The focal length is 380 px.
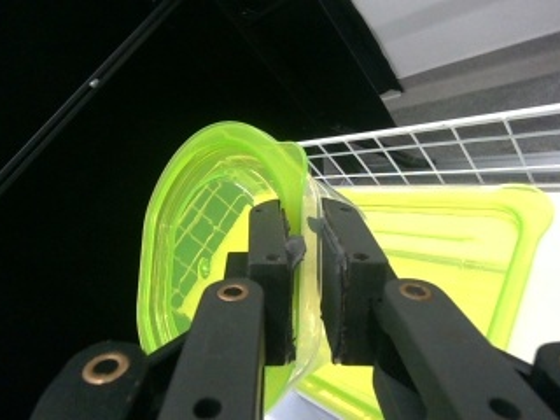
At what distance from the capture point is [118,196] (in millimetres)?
1131

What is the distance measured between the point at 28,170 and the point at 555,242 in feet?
3.704

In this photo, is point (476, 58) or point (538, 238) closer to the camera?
point (538, 238)

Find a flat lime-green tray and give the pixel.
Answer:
(457, 245)

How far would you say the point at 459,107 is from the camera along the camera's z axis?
1.607m

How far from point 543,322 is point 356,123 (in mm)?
1457

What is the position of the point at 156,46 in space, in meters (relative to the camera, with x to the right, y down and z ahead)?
(-0.380, -0.503, 1.150)

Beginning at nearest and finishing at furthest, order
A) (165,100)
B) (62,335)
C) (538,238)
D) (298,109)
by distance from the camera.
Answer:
1. (538,238)
2. (62,335)
3. (165,100)
4. (298,109)

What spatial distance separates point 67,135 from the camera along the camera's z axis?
1024mm

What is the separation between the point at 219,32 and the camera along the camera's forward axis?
1275mm

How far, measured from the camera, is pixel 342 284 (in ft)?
0.276

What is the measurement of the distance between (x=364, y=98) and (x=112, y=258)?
1.045 meters

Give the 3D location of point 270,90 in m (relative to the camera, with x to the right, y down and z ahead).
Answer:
(-0.038, -0.451, 1.428)

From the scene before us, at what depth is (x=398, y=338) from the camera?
0.223 ft

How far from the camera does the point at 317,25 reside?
1263 millimetres

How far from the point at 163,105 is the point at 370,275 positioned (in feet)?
4.009

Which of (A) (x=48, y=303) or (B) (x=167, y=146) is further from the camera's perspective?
(B) (x=167, y=146)

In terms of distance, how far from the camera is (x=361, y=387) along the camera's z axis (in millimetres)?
141
